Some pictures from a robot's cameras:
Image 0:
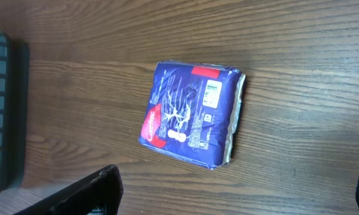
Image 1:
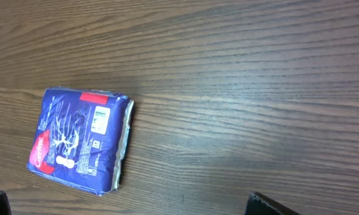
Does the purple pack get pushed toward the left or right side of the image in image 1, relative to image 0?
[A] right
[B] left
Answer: B
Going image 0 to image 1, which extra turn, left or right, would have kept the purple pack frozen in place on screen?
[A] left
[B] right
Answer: A
